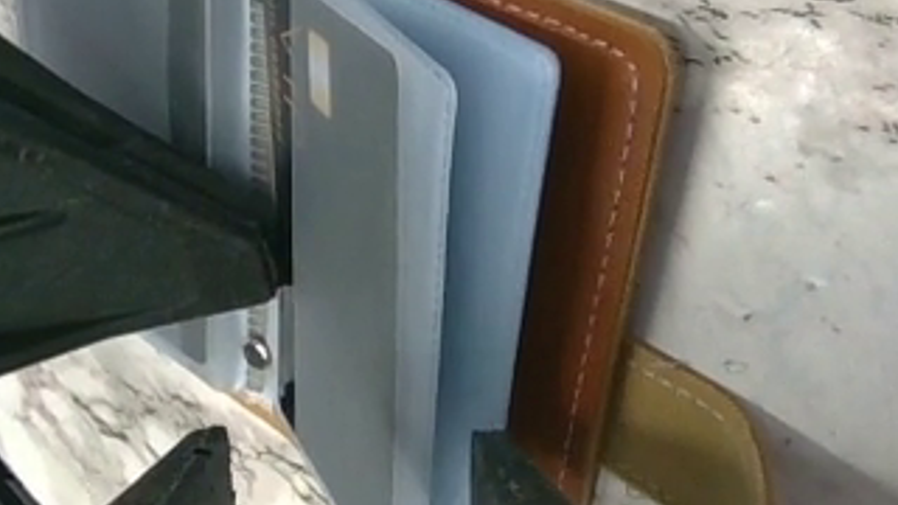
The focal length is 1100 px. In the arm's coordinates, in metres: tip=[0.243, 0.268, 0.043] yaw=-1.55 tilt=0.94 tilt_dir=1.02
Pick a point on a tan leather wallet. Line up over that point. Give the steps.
Tan leather wallet: at (601, 399)
Going straight down, the gripper lands at: (409, 427)
Error right in the image ≈ 0.022 m
Error up in the image ≈ 0.008 m
Image right, in the arm's axes = (cos(yaw), sin(yaw)) = (cos(-1.55), sin(-1.55)) = (0.021, -1.000)
Image up, in the arm's axes = (-sin(yaw), cos(yaw)) = (1.000, 0.021)
Move = error right × image right + error up × image up = 0.022 × (0.021, -1.000) + 0.008 × (1.000, 0.021) = (0.008, -0.022) m
Goal = tip + move = (0.243, 0.268) + (0.008, -0.022) = (0.251, 0.246) m
Distance to move = √(0.008² + (-0.022)²) = 0.023 m
Lined up already (within 0.02 m)? 0.023 ≥ 0.02, so no
